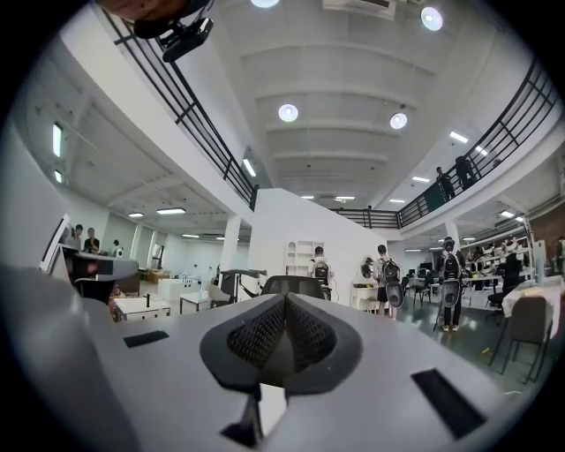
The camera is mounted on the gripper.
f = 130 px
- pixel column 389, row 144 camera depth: 4.22 m
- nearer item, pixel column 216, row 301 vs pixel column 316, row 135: pixel column 216, row 301
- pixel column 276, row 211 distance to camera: 4.13 m
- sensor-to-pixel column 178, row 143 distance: 1.39 m
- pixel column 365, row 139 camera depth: 4.33 m
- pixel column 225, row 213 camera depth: 3.96 m
